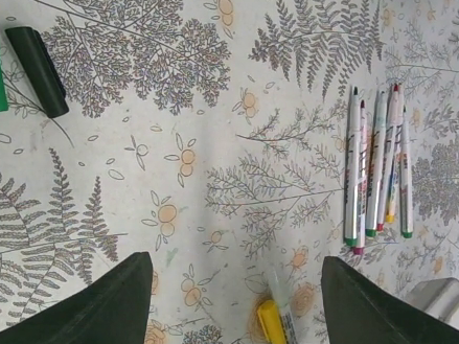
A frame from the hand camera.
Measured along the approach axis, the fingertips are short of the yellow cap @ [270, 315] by 0.073 m.
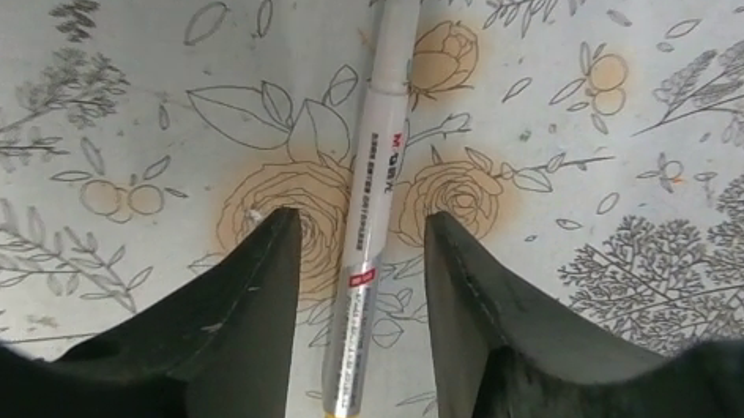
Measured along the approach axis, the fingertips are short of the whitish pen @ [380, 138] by 0.023 m.
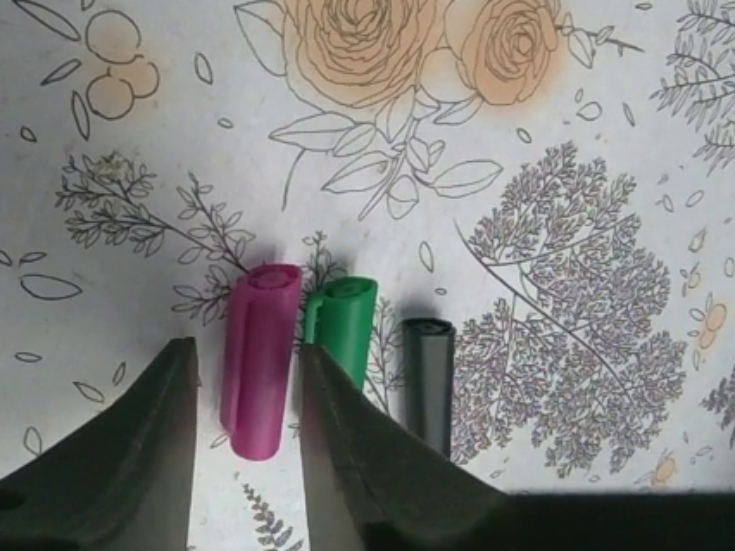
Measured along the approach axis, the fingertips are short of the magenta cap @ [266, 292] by 0.008 m.
